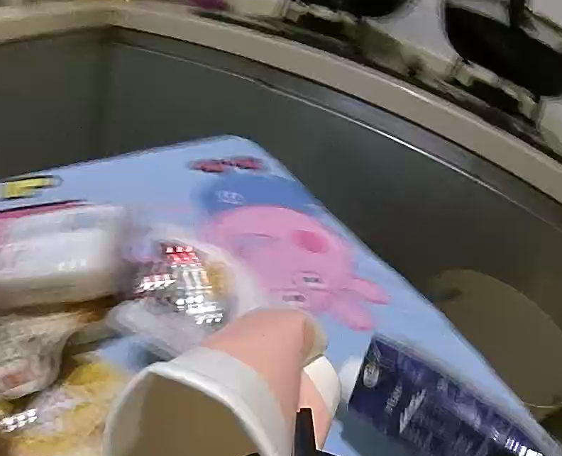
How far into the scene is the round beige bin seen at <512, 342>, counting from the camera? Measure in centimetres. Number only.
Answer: 50.4
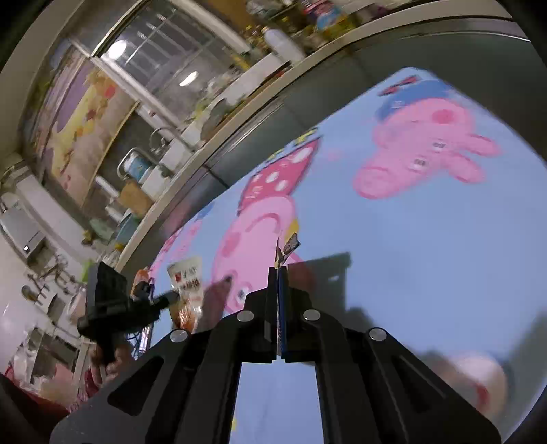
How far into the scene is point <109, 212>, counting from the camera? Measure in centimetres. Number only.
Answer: 141.6
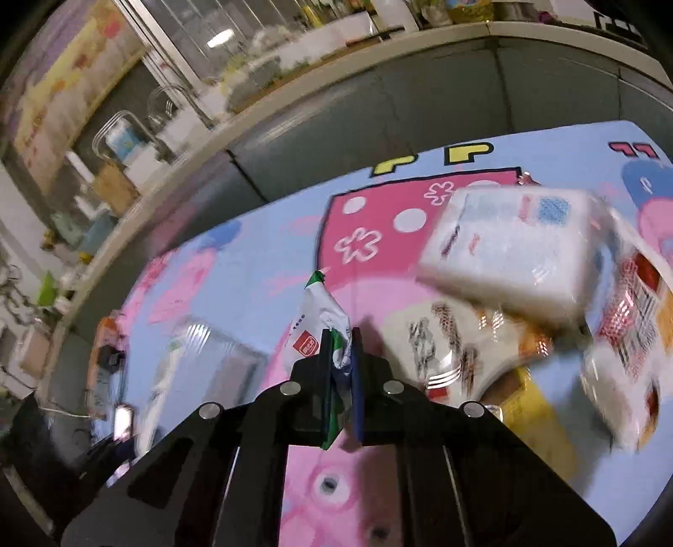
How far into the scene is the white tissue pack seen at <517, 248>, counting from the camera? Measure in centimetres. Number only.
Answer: 9.6
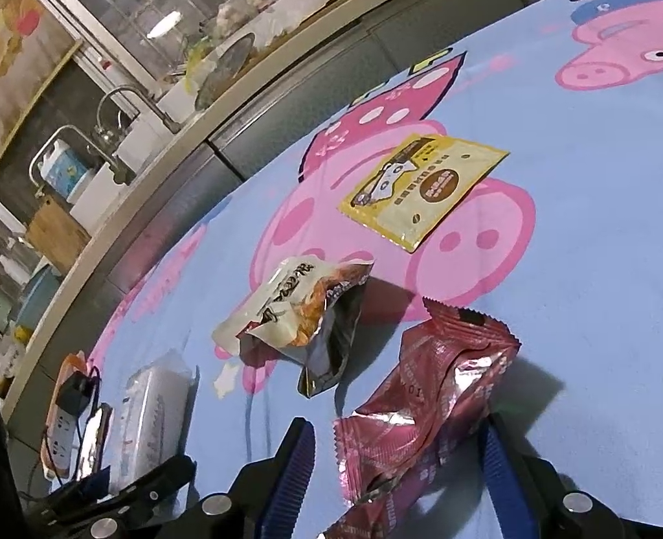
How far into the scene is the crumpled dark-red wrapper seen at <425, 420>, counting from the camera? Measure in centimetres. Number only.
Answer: 10.9
